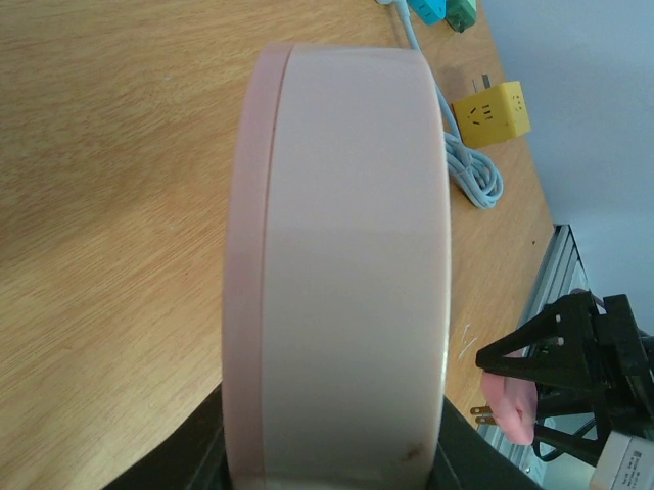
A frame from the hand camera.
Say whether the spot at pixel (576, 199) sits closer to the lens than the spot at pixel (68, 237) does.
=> No.
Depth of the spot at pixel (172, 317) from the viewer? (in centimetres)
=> 20.1cm.
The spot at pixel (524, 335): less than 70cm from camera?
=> Yes.
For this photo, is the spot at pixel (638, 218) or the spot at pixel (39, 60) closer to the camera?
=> The spot at pixel (39, 60).
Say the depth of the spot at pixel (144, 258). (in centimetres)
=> 19.5cm.
